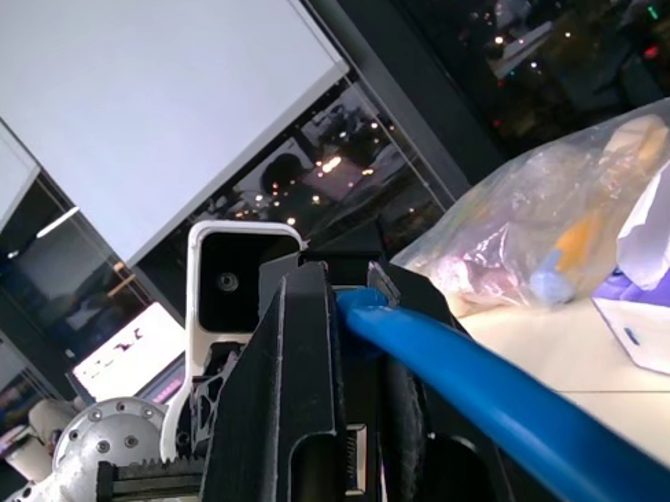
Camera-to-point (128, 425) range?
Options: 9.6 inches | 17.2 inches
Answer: 9.6 inches
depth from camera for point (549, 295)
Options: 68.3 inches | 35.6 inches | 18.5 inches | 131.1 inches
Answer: 18.5 inches
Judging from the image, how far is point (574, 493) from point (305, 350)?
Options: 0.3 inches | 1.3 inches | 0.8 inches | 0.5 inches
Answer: 1.3 inches
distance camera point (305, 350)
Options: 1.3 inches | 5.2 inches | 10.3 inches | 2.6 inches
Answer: 2.6 inches
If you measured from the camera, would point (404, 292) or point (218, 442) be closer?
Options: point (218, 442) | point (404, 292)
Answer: point (218, 442)
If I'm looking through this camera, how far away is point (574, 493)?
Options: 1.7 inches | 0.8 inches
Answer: 1.7 inches
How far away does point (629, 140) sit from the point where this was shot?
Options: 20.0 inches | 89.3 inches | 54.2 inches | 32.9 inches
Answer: 20.0 inches
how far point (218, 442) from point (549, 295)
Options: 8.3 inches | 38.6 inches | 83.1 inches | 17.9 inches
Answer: 17.9 inches
